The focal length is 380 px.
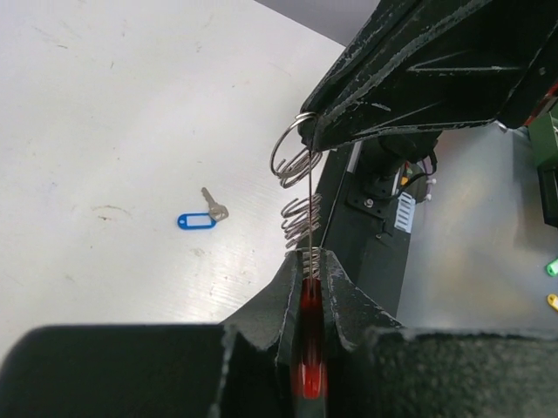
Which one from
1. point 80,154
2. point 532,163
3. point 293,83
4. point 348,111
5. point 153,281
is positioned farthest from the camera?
point 532,163

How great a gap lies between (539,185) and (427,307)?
397mm

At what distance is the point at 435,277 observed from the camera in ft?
1.815

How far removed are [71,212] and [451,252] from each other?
535mm

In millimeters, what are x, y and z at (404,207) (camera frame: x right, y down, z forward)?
(202, -2, 593)

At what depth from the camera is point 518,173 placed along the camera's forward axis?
2.296 ft

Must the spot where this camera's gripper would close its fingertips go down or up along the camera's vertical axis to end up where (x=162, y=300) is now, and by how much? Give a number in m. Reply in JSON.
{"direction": "down", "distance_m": 0.086}

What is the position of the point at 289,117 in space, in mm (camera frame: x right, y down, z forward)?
(18, -147, 615)

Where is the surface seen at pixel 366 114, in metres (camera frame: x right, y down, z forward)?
(0.029, -0.032, 0.124)

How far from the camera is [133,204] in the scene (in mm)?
493

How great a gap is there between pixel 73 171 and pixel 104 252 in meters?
0.115

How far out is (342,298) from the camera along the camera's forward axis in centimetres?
9.2

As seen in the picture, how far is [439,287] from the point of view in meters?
0.546

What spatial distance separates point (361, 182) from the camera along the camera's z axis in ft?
1.924

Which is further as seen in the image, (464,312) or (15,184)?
(464,312)

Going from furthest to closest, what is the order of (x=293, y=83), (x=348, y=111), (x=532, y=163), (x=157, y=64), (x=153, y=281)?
1. (x=532, y=163)
2. (x=293, y=83)
3. (x=157, y=64)
4. (x=153, y=281)
5. (x=348, y=111)

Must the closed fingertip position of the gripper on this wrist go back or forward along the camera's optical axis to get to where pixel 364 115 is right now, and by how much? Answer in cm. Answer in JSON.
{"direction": "back", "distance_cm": 2.4}

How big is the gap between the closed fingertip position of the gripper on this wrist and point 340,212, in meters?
0.419

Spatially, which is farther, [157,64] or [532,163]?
[532,163]

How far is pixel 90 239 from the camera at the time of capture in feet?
1.514

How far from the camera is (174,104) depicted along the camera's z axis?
57.4cm

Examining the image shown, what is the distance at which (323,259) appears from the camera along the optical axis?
5.10 inches

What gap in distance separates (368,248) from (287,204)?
0.443 ft

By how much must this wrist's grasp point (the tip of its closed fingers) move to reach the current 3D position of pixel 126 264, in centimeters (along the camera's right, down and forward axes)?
(-19.0, 4.5, 31.0)

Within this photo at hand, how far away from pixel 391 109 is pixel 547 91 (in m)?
0.059

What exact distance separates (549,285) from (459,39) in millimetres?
656

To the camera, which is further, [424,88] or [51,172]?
[51,172]
